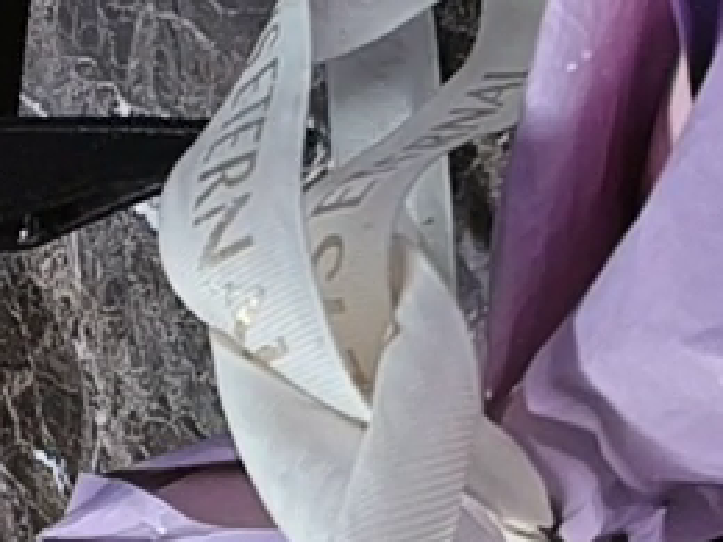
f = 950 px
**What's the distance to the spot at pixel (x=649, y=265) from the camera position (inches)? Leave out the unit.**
3.4

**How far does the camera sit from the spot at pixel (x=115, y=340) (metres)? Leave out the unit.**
0.296

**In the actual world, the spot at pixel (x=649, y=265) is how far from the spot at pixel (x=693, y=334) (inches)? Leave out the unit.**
0.4

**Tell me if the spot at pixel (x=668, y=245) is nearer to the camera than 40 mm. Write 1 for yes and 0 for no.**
0

